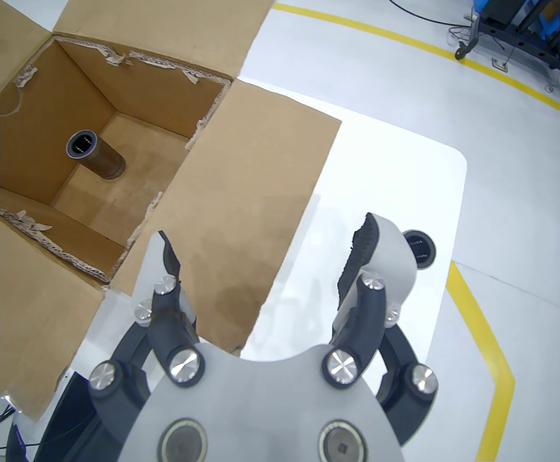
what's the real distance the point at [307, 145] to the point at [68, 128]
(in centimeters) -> 40.9
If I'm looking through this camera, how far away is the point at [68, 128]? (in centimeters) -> 33.2
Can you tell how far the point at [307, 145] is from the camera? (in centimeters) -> 19.0
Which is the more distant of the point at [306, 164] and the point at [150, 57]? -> point at [150, 57]
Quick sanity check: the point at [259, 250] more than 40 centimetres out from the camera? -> no
